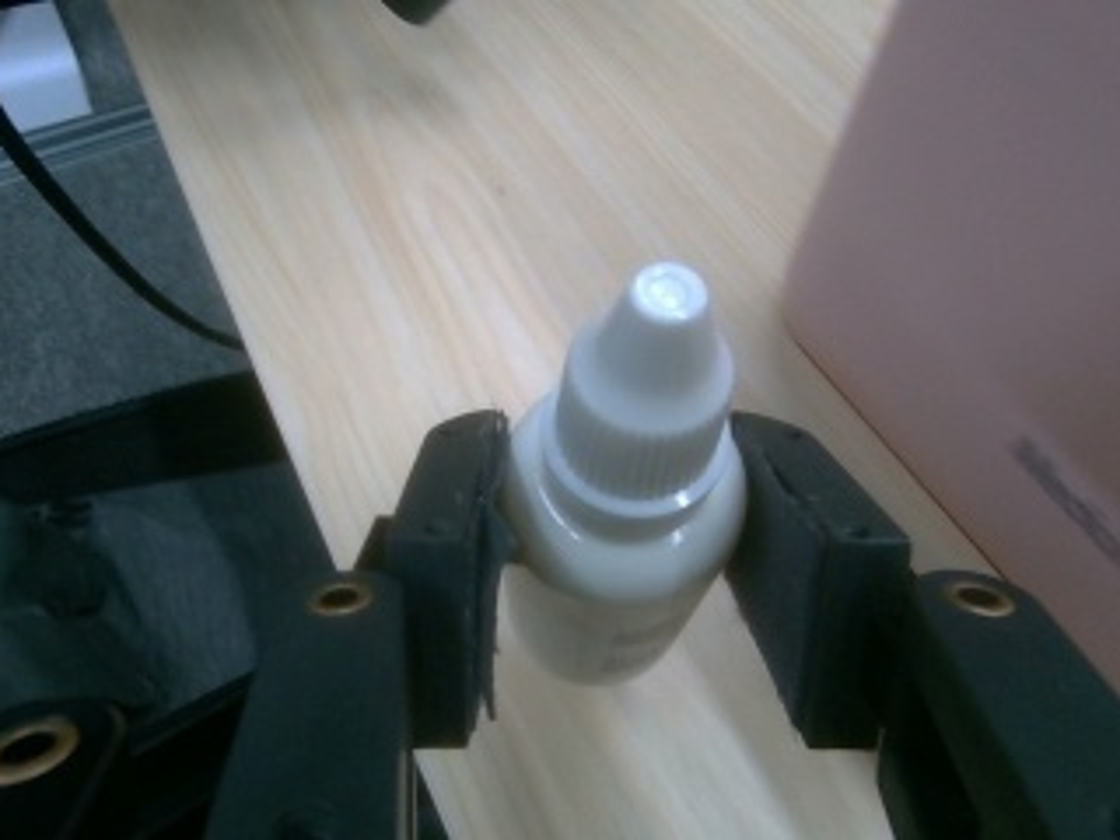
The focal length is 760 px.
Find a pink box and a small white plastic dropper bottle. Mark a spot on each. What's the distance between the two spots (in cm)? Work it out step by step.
Pink box: at (1051, 204), depth ≈ 12.4 cm
Small white plastic dropper bottle: at (621, 498), depth ≈ 8.0 cm
Gap across the image ≈ 8.7 cm
Depth gap = 12.4 - 8.0 = 4.4 cm
Distance = √(gap across the image² + depth gap²) = √(8.7² + 4.4²) = 9.7 cm
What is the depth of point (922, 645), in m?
0.066
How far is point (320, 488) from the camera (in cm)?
17.7
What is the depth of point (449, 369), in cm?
19.5
